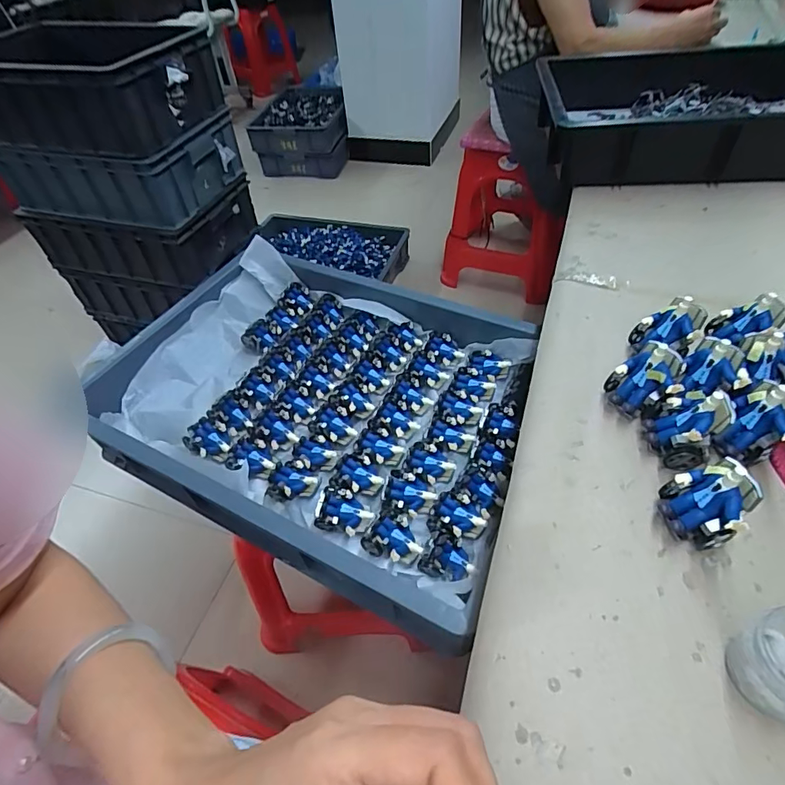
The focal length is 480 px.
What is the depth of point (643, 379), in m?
0.39
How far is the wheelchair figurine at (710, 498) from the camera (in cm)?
33.0
